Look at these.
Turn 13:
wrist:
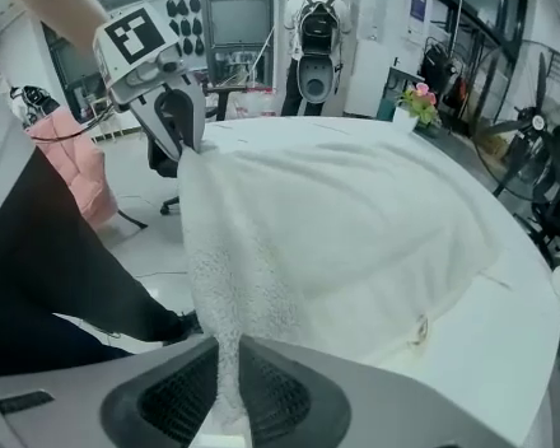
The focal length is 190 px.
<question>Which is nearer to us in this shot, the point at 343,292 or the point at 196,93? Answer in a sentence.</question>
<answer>That would be the point at 343,292.</answer>
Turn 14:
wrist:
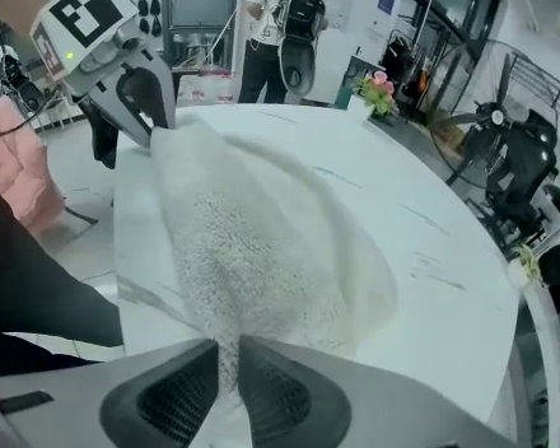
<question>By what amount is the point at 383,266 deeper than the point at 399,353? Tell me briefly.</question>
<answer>Roughly 6.0 cm.</answer>
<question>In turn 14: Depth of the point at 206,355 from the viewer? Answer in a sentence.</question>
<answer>The camera is 8.1 cm from the point at 206,355.</answer>
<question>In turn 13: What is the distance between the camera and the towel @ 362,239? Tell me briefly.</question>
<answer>Maybe 20.3 cm.</answer>
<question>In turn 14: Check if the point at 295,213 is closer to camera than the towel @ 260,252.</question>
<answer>No</answer>
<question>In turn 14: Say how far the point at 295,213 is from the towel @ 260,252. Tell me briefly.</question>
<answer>8.7 cm or so.</answer>
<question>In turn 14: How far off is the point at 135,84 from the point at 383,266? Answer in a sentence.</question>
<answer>The distance is about 36.2 cm.</answer>
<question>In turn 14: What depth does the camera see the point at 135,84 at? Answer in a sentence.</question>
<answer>I'd estimate 17.1 cm.</answer>
